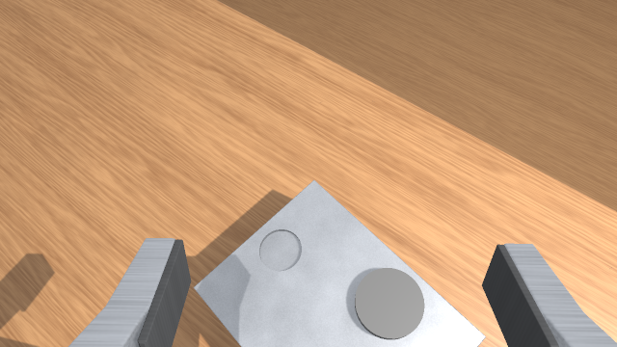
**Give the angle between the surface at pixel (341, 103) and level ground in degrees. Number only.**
0

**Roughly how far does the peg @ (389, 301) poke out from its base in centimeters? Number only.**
0.8

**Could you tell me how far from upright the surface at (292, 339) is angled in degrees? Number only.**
90

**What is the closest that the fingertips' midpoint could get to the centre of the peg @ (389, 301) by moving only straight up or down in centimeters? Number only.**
3.5

